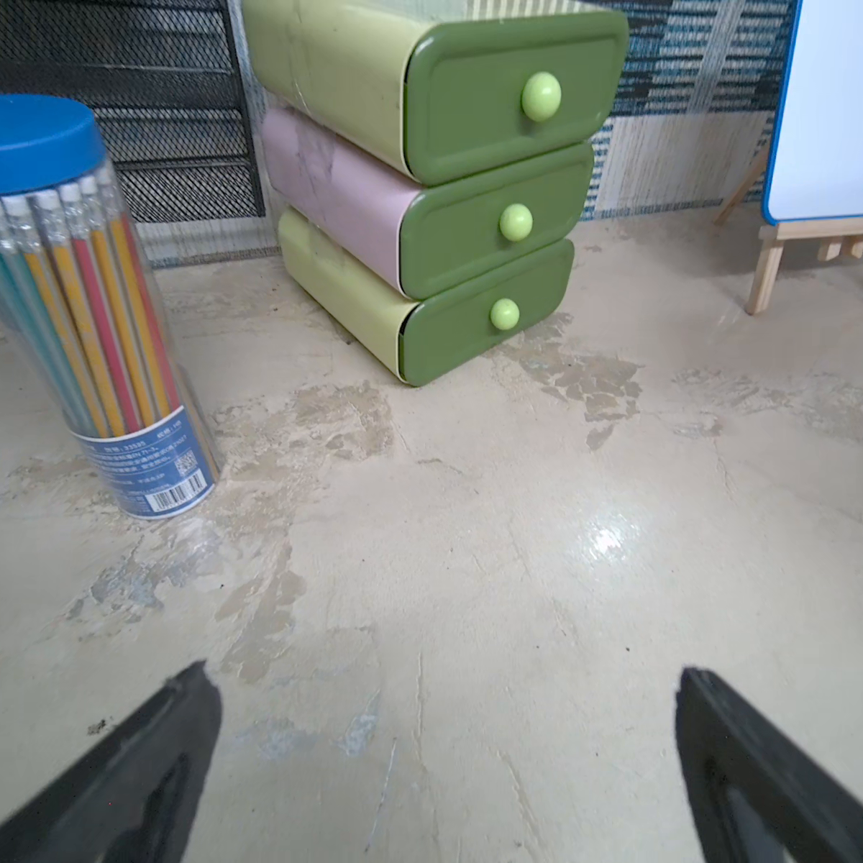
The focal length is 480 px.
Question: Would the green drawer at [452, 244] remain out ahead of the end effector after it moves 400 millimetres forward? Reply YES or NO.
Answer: NO.

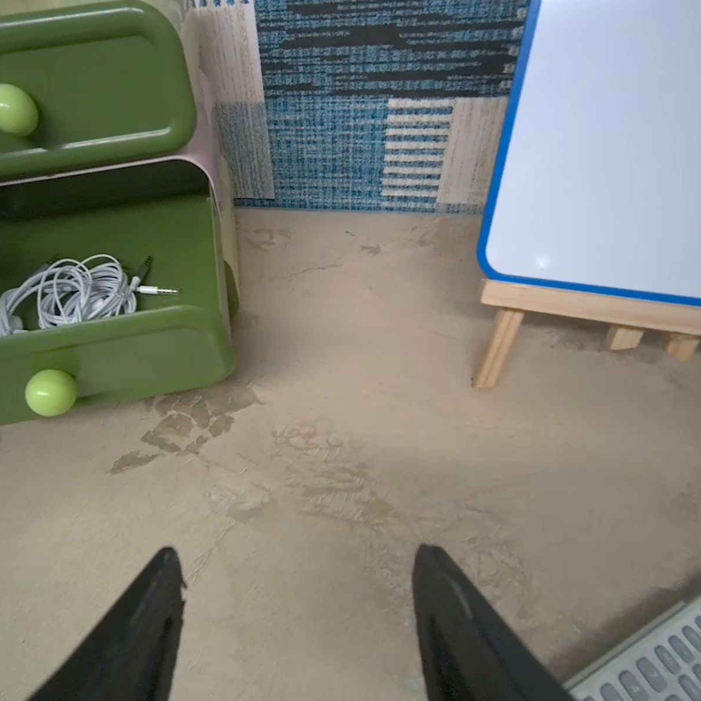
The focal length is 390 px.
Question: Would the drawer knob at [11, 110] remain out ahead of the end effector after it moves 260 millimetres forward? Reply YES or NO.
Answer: NO.

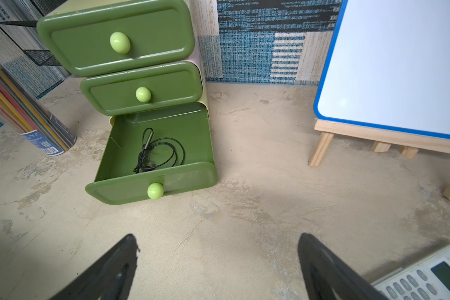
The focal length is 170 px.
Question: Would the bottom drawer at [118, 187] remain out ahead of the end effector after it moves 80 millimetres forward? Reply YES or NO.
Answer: YES.

